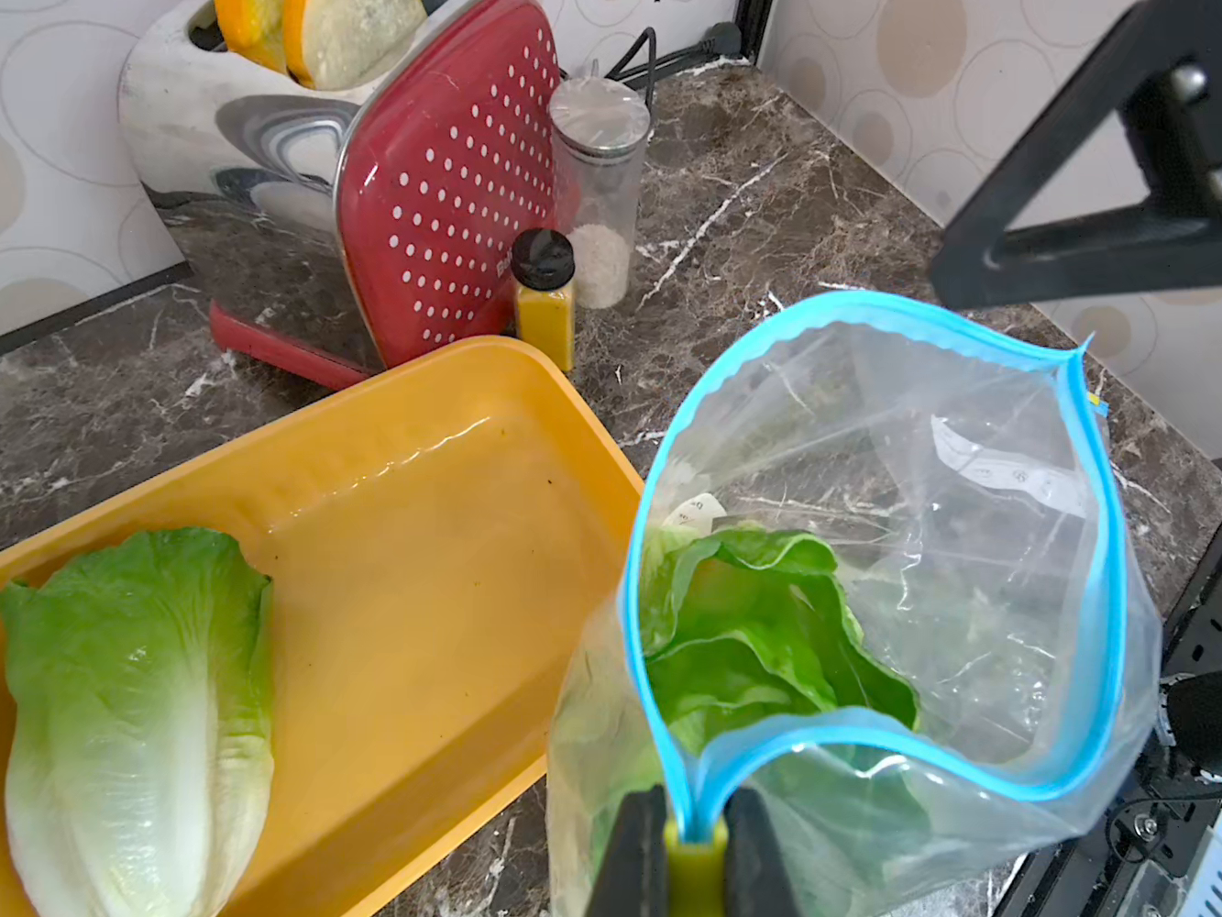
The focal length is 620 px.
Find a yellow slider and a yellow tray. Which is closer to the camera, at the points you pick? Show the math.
Yellow slider: at (694, 874), depth ~ 8.0 cm
Yellow tray: at (428, 493), depth ~ 43.9 cm
Comparison: 8.0 < 43.9
Answer: yellow slider
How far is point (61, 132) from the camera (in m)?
0.415
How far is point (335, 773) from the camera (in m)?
0.358
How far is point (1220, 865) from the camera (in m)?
0.423
